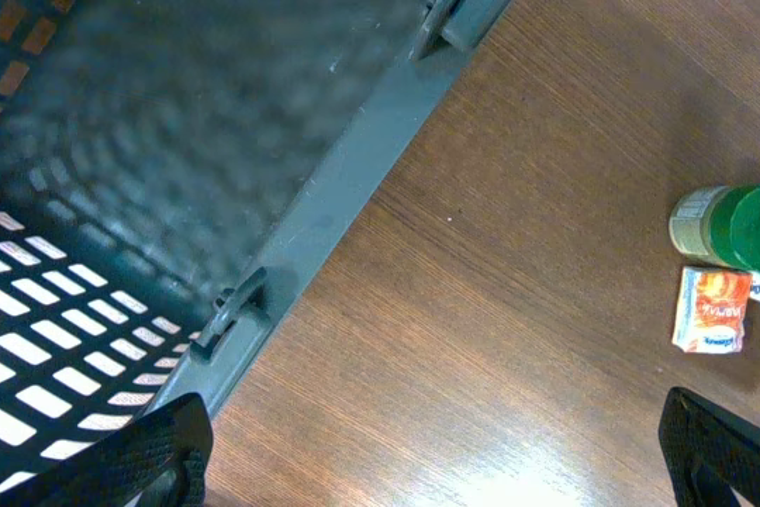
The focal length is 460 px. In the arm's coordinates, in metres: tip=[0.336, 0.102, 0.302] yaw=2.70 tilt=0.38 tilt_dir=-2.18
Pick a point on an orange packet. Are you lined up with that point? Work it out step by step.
Orange packet: at (714, 293)
Going straight down, the gripper lands at: (414, 264)
Offset right in the image ≈ 0.265 m
Offset up in the image ≈ -0.023 m
Image right, in the arm's axes = (cos(yaw), sin(yaw)) = (cos(2.70), sin(2.70)) = (-0.904, 0.427)
Image up, in the arm's axes = (-sin(yaw), cos(yaw)) = (-0.427, -0.904)
Move = offset right * image right + offset up * image up = 0.265 * (-0.904, 0.427) + (-0.023) * (-0.427, -0.904) = (-0.230, 0.134) m
Goal = tip + move = (0.336, 0.102) + (-0.230, 0.134) = (0.106, 0.236) m
Distance to move = sqrt((-0.230)^2 + 0.134^2) = 0.266 m
Lined up (within 0.02 m)? 0.266 >= 0.02, so no
